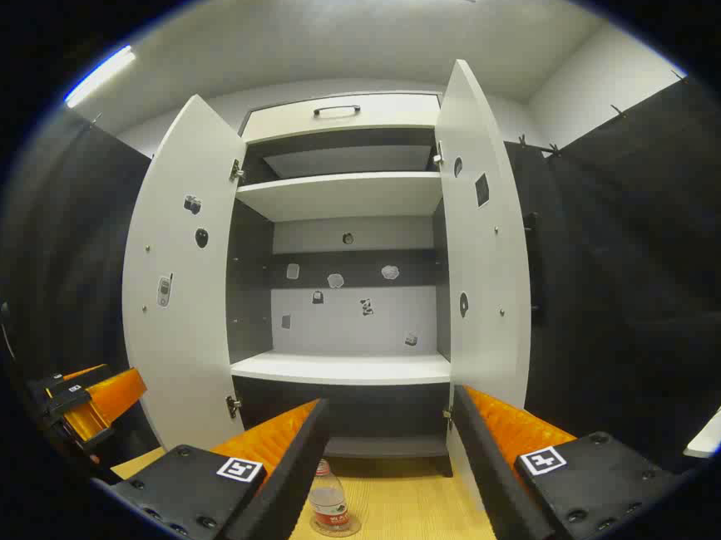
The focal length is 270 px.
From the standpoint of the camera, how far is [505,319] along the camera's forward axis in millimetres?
251

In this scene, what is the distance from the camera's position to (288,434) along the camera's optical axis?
0.098 meters

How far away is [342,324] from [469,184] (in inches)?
22.58

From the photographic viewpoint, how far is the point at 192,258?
0.428 metres

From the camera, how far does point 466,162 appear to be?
0.352 m

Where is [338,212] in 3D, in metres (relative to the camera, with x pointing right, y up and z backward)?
(-0.066, 0.188, -0.746)

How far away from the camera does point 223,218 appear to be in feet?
1.731

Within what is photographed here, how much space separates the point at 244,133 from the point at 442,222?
59.5cm

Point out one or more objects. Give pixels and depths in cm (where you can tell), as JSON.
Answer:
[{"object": "wooden floor", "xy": [407, 511]}, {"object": "cabinet", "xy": [341, 368], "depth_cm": 54.9}]

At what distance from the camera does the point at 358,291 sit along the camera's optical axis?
778 mm

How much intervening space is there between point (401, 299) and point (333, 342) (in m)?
0.249

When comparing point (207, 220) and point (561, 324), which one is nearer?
point (207, 220)

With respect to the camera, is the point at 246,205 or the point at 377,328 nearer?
the point at 246,205

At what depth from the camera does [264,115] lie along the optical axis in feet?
1.925

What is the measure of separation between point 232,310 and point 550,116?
2.221m

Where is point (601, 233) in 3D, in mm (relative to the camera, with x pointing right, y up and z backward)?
(930, 186, -710)

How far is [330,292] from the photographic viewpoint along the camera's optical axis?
78.3 centimetres

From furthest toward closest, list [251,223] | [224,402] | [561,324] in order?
1. [561,324]
2. [251,223]
3. [224,402]
